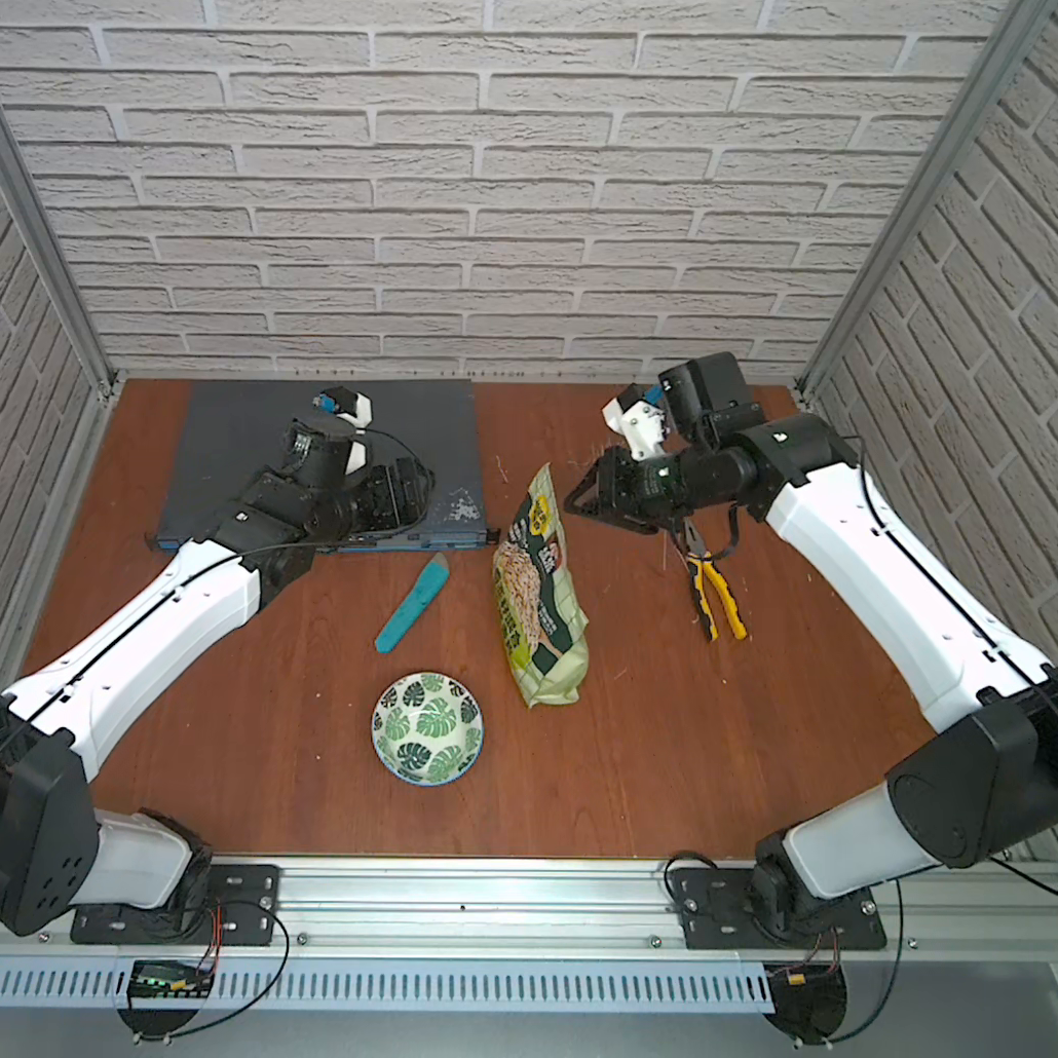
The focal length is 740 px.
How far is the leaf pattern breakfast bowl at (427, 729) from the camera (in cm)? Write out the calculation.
Actual size ≈ 12.8 cm
Opposite edges: (370, 729), (484, 729)
Size in pixels = 484 − 370 = 114 px
Distance = focal length × actual size ÷ size in pixels = 740 × 12.8 ÷ 114 = 83.1 cm
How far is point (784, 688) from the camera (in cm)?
91.3
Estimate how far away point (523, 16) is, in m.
0.84
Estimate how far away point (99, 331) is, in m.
1.20
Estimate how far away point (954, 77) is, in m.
0.89
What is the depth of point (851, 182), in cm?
99.7
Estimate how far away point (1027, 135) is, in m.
0.83
